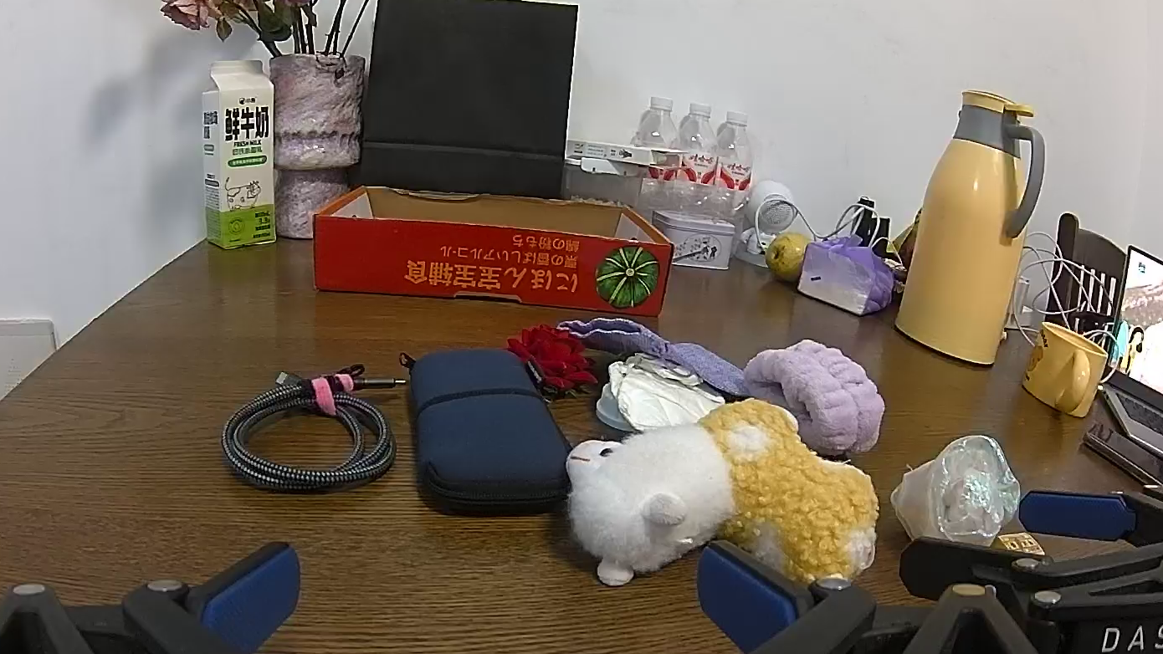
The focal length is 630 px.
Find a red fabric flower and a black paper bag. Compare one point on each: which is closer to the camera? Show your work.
Red fabric flower: at (561, 359), depth ≈ 38.8 cm
Black paper bag: at (468, 79), depth ≈ 69.9 cm
Depths: 38.8 < 69.9
Closer: red fabric flower
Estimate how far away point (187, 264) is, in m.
0.629
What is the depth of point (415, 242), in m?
0.536
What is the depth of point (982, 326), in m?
0.548
